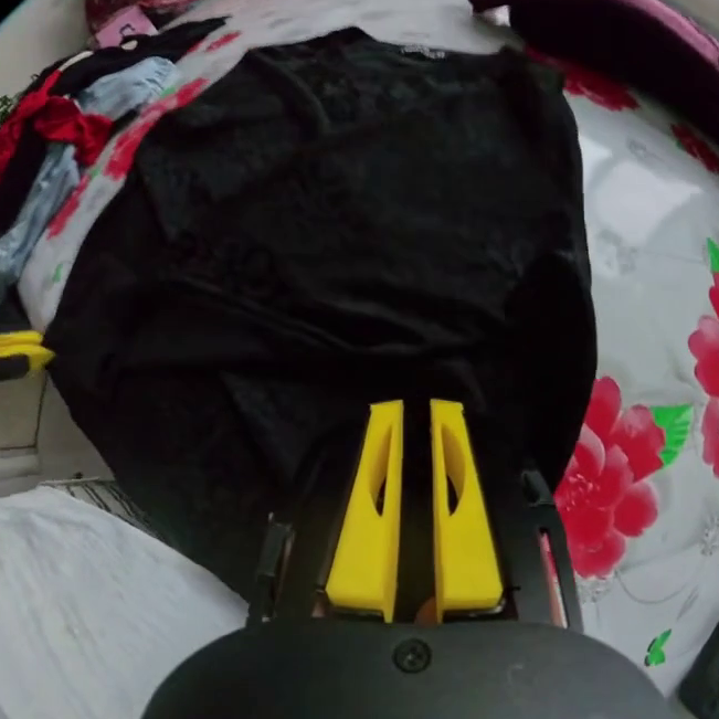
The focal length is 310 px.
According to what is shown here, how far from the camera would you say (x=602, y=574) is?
14.4 cm

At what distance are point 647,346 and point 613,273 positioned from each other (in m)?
0.063

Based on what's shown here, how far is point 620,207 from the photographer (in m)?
0.198

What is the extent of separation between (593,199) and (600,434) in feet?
0.661

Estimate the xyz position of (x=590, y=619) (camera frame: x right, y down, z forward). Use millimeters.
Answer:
(174, 193, 135)

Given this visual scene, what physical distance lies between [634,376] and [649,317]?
2.11 inches

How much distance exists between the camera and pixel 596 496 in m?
0.160

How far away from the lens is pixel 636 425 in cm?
16.3

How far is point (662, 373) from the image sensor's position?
165 millimetres

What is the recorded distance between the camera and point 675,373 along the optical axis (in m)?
0.162

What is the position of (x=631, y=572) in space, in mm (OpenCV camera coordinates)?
(207, 155, 137)

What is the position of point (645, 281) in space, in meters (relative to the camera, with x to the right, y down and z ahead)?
(0.227, -0.077, 0.181)

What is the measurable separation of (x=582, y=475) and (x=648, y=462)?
0.202 ft

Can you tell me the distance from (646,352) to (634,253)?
0.087 m

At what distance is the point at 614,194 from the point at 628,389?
7.08 inches

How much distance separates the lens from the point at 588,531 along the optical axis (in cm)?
15.6

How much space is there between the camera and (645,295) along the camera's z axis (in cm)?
18.0

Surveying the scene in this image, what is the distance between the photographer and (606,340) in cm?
18.1
